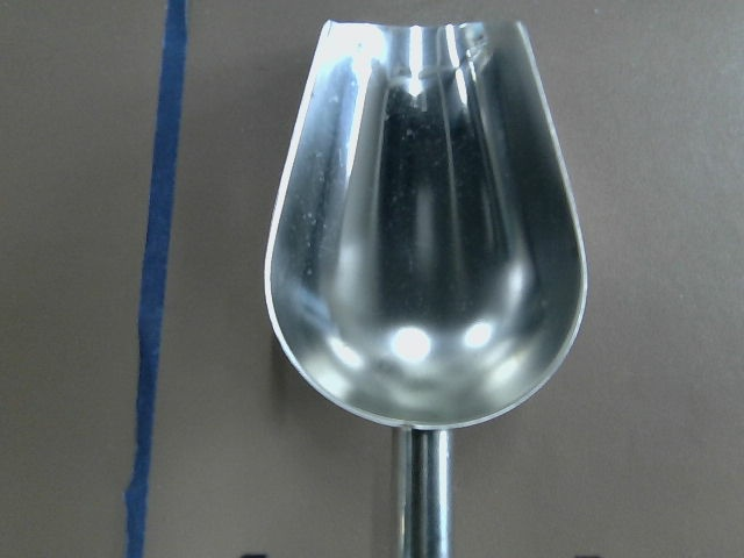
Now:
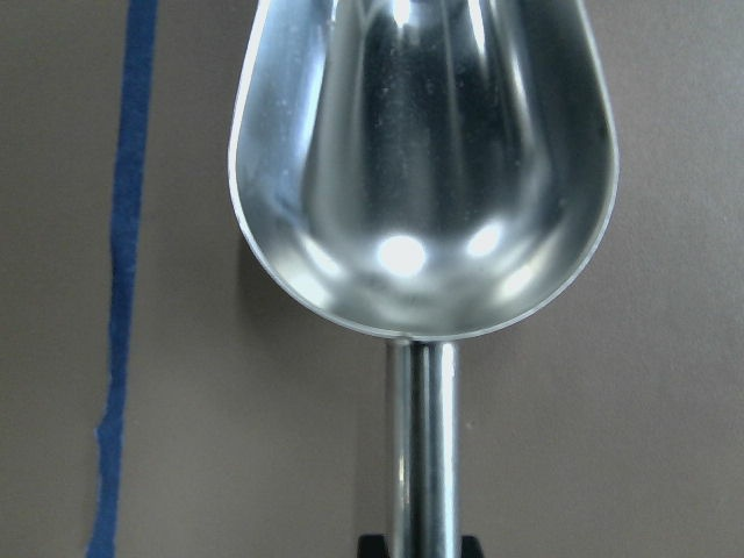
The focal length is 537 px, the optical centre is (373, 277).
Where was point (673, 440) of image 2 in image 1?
[644, 499]
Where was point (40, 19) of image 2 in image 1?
[80, 141]
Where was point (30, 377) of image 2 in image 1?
[70, 448]
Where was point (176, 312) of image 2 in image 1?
[194, 389]
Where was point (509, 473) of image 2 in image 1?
[493, 531]
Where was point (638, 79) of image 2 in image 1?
[595, 176]
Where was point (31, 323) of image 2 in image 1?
[71, 401]
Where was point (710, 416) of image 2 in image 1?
[678, 477]
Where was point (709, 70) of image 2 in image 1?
[659, 165]
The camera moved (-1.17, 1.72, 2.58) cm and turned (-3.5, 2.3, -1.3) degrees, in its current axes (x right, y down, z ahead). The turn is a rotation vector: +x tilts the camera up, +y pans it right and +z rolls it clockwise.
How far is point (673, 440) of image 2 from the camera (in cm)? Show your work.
In image 1: (644, 499)
Lens distortion: small
Corrected for the turn = (644, 499) rotated by (3.5, -2.3, 1.3) degrees = (607, 463)
Disparity in x = 607 - 673 = -66 px
Pixels from centre = 607 - 373 = 234 px
Depth = (focal length * move right - pixels from centre * move ahead) / disparity = (537 * (-1.17) - 234 * 2.58) / (-66) = (-628.29 - 603.72) / (-66) = -1232.01 / (-66) = 18.7 cm
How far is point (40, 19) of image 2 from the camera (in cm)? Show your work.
In image 1: (80, 141)
Lens distortion: small
Corrected for the turn = (80, 141) rotated by (3.5, -2.3, 1.3) degrees = (49, 95)
Disparity in y = 95 - 19 = 76 px
Pixels from centre = 95 - 277 = -182 px
Depth = (focal length * move down - pixels from centre * move ahead) / disparity = (537 * 1.72 - (-182) * 2.58) / 76 = (923.64 - (-469.56)) / 76 = 1393.2 / 76 = 18.3 cm
